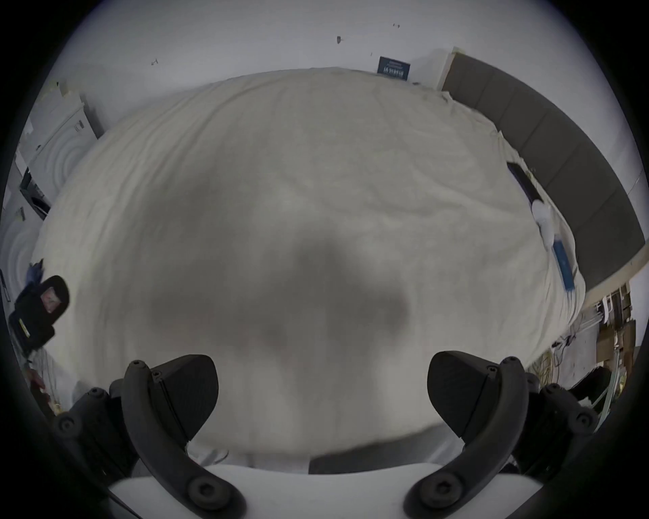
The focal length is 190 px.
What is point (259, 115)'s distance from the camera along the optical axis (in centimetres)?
29.6

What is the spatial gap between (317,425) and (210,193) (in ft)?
0.895

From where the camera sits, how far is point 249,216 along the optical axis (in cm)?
19.4

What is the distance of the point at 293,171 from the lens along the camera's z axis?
8.95 inches

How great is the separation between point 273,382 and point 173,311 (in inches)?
4.67

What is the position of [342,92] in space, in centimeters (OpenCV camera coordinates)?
(4.8, -45.7, 39.0)

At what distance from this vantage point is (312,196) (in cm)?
21.3

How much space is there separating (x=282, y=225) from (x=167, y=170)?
238 mm

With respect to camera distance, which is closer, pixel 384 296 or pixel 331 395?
pixel 331 395

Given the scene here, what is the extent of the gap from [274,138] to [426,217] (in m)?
0.252

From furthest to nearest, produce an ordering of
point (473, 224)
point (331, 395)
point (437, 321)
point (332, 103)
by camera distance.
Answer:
point (332, 103) → point (473, 224) → point (437, 321) → point (331, 395)

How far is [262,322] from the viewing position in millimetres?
153

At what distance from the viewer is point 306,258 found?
181 millimetres

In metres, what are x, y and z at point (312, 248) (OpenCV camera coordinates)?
(-0.012, -0.011, 0.186)

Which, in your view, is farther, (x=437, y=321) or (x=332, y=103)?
(x=332, y=103)

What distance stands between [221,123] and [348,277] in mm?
378

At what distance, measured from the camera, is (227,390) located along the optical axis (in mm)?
124

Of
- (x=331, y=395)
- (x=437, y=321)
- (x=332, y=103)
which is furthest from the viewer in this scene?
(x=332, y=103)

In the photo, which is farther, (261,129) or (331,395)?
(261,129)

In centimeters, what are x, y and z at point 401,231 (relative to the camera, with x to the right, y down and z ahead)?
(8.7, -3.2, 20.4)

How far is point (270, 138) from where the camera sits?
0.258 metres

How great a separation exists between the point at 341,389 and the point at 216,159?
1.062 ft

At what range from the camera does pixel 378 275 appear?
7.09 inches
